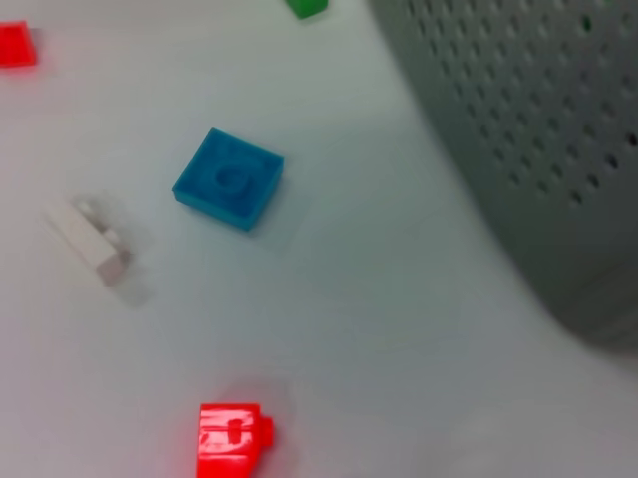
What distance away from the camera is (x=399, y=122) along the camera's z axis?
25.7cm

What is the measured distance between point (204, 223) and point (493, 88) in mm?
114

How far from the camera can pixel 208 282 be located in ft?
0.722

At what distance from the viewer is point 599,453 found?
0.675 ft

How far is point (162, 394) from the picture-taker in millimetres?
201

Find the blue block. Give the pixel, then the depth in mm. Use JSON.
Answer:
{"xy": [228, 178], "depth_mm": 228}

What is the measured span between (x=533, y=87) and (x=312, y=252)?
0.097 m

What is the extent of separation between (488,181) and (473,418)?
82 mm

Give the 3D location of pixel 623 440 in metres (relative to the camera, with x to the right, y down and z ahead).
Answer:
(0.102, 0.068, 0.208)

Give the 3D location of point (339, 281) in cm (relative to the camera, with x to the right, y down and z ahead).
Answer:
(0.5, 1.5, 22.4)

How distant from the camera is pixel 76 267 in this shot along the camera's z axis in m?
0.218

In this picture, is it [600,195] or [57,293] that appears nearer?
[600,195]

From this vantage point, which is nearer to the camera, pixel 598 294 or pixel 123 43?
pixel 598 294

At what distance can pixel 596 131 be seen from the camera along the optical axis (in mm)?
157

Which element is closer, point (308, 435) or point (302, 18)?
point (308, 435)

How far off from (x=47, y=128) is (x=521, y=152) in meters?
0.180

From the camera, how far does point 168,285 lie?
0.716ft

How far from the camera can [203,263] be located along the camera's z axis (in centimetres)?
22.3
